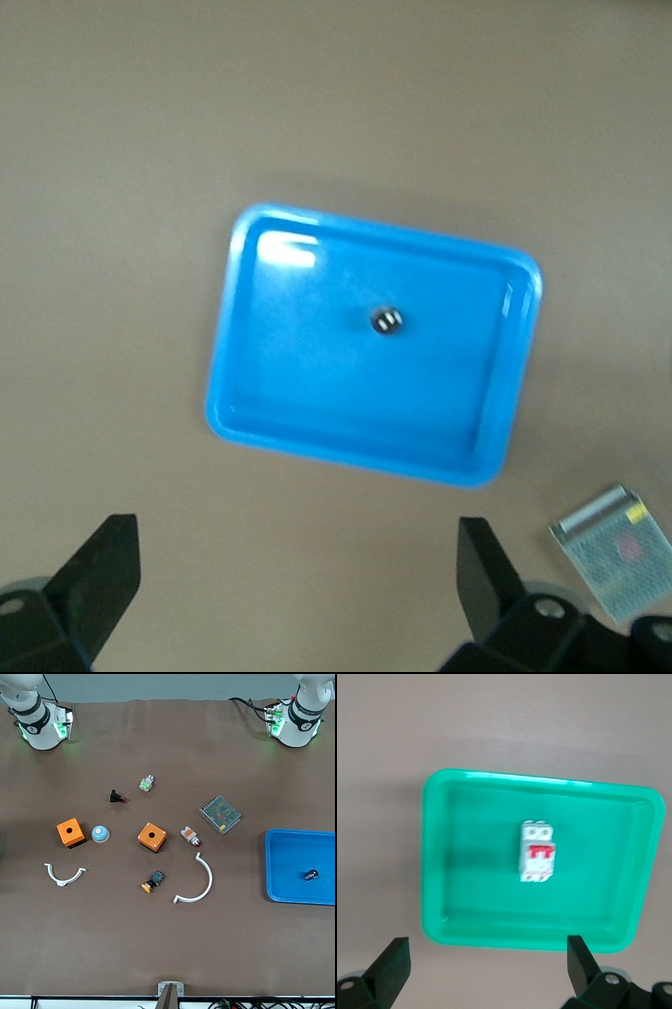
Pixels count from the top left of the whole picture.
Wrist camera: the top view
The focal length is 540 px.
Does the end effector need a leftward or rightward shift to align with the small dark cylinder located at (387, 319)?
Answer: The small dark cylinder located at (387, 319)? right.
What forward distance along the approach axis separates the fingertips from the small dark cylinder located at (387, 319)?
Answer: It's 40.4cm.
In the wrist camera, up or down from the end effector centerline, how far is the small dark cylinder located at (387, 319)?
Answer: Looks like 5.0cm up.
